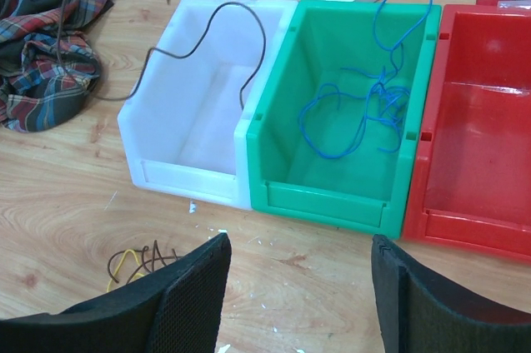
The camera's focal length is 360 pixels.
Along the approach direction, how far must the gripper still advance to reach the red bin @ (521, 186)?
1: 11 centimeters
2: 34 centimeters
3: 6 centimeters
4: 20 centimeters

1

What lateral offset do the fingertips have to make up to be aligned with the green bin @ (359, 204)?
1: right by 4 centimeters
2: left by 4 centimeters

1

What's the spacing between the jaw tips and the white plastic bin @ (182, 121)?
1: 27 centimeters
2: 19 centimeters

1

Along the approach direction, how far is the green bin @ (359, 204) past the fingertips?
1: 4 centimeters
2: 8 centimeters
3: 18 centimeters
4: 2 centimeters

2

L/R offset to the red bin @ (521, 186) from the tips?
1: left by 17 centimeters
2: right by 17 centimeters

2

